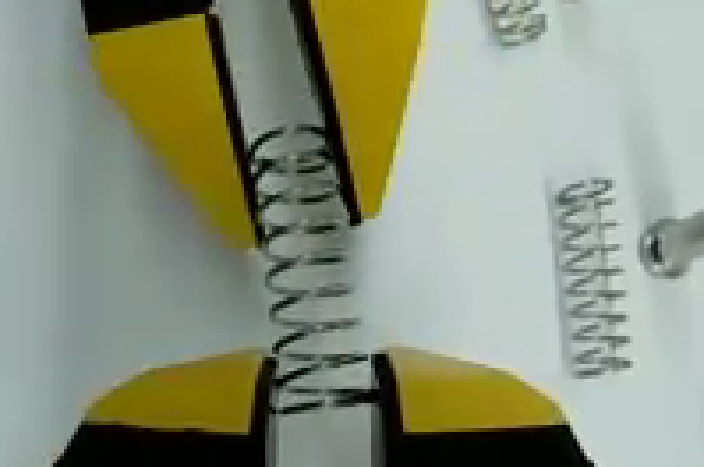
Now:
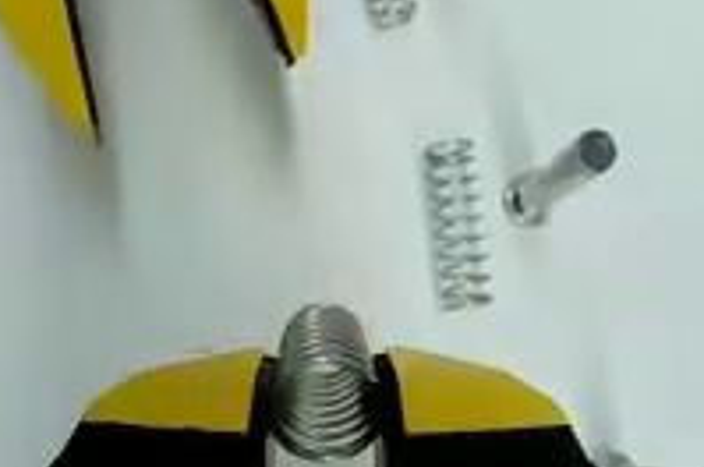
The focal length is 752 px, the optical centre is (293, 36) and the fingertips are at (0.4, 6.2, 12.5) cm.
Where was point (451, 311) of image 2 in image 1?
[584, 377]
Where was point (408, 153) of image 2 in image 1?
[538, 195]
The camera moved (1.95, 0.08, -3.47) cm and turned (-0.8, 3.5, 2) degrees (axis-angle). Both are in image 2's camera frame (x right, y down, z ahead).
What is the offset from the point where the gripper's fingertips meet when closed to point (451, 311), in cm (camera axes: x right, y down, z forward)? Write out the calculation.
Same point in image 1: (584, 377)
Lens distortion: too large to triangulate
Depth by eye ≈ 21.0 cm
Right of the camera ≈ 4.7 cm
Down from the camera ≈ 8.2 cm
From the fingertips = (right, down, depth) - fingertips = (4.7, 8.2, 21.0) - (0.4, 6.2, 12.5) = (4.3, 2.0, 8.5) cm
Would closing now pinch that exact spot? no
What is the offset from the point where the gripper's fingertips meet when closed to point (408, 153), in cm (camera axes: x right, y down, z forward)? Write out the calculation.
Same point in image 1: (538, 195)
Lens distortion: too large to triangulate
Depth by eye ≈ 23.2 cm
Right of the camera = (x - centre x) × depth / focal length = (408 - 293) × 23.2 / 752 = 3.5 cm
Down from the camera = (y - centre y) × depth / focal length = (153 - 36) × 23.2 / 752 = 3.6 cm
From the fingertips = (right, down, depth) - fingertips = (3.5, 3.6, 23.2) - (0.4, 6.2, 12.5) = (3.1, -2.6, 10.7) cm
Would closing now pinch that exact spot? no
